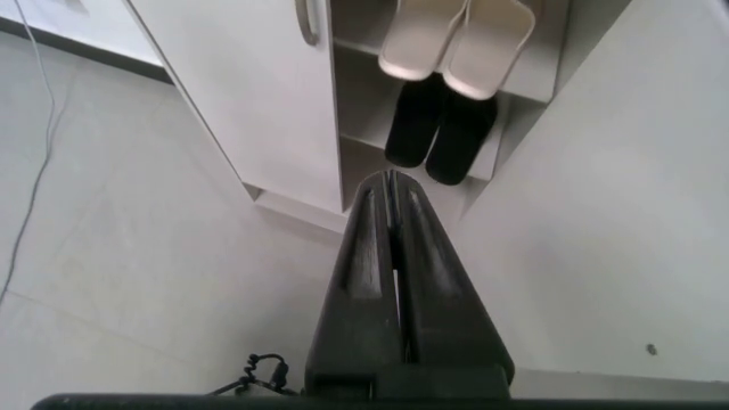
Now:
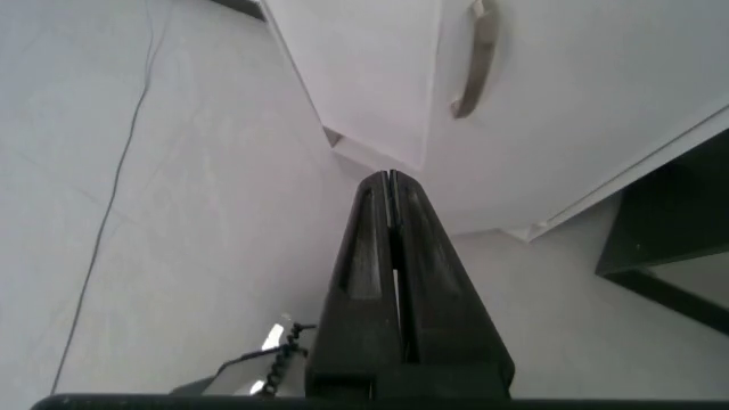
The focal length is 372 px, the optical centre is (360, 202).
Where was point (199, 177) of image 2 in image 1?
[115, 244]
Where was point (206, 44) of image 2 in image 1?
[115, 111]
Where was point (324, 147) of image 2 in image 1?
[246, 202]
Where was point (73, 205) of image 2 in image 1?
out of view
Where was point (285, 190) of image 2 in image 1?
[209, 247]
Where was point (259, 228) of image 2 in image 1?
[184, 288]
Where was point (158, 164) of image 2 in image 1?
[66, 235]
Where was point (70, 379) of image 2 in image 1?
out of view
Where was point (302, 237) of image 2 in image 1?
[230, 291]
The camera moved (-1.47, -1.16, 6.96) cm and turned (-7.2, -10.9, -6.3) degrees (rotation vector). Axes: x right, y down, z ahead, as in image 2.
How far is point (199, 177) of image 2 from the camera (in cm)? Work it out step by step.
Same point in image 1: (115, 244)
Lens distortion: small
Without the rotation = (115, 244) rotated by (7.2, 10.9, 6.3) degrees = (206, 174)
Shift in x = 206 - 199 = 7 px, too small to triangulate
Depth by eye ~ 105.3 cm
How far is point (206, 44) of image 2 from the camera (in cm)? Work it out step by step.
Same point in image 1: (115, 111)
Lens distortion: small
Without the rotation = (115, 111) rotated by (7.2, 10.9, 6.3) degrees = (211, 50)
Shift in y = 50 - 44 = 6 px, too small to triangulate
Depth by eye ~ 116.8 cm
